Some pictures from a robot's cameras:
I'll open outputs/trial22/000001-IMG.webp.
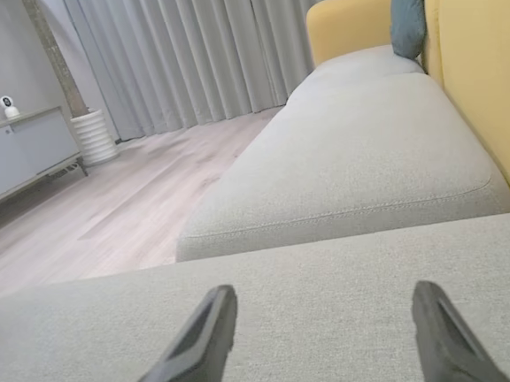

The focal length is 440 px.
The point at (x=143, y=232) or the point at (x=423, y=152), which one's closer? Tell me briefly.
The point at (x=423, y=152), by the look of it.
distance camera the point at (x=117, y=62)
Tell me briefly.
I'd say 4.27 m.
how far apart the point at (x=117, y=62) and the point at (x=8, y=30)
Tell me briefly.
About 0.92 m, straight-line.
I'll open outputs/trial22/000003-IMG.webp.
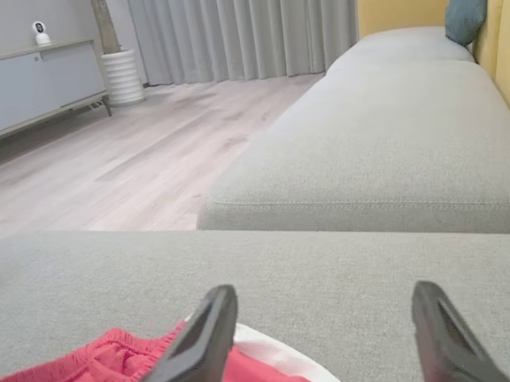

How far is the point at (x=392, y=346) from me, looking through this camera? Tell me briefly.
Roughly 0.28 m.
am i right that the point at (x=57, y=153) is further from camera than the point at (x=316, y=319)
yes
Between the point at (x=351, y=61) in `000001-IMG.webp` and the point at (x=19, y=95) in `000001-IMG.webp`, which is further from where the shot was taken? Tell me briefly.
The point at (x=19, y=95) in `000001-IMG.webp` is deeper.
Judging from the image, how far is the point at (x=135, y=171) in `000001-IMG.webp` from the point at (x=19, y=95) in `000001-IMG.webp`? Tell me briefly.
About 1.13 m apart.
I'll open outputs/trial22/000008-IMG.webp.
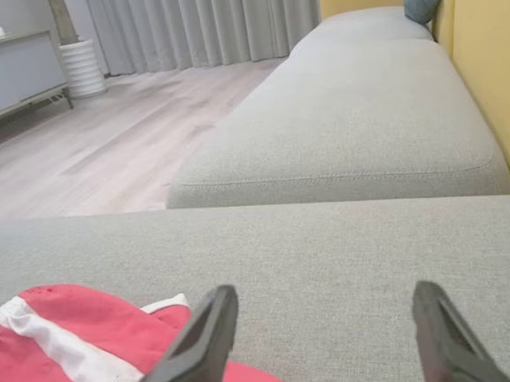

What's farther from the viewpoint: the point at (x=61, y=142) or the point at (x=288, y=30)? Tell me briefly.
I think the point at (x=288, y=30).
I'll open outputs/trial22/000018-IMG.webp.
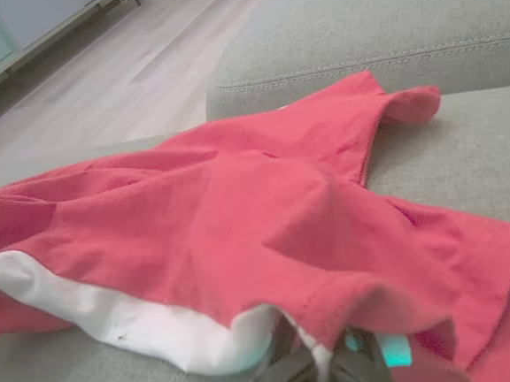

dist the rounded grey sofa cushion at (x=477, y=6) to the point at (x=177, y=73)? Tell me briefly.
Roughly 1.49 m.
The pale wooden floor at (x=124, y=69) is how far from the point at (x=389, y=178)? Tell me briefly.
About 2.07 m apart.
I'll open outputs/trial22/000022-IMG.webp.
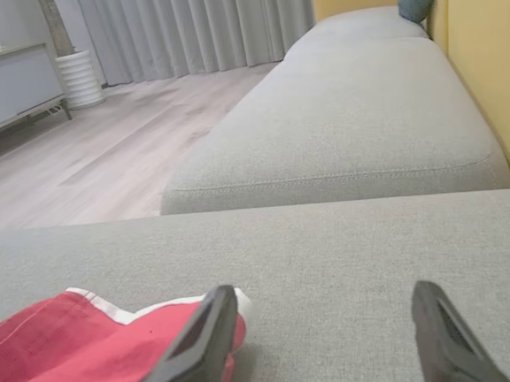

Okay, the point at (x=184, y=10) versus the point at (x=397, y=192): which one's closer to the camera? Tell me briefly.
The point at (x=397, y=192) is closest.
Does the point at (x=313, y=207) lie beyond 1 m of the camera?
no
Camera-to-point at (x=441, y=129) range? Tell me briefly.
0.68 m or so.
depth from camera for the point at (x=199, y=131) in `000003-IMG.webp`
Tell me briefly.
It's roughly 2.58 m from the lens.
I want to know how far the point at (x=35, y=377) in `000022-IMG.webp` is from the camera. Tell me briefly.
Somewhere near 0.26 m.
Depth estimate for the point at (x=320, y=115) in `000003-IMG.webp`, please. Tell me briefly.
Around 0.97 m.
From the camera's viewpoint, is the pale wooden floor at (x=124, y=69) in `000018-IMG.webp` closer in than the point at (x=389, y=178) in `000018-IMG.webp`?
no
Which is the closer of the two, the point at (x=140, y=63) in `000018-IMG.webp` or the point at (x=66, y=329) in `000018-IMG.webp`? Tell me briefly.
The point at (x=66, y=329) in `000018-IMG.webp`, I think.
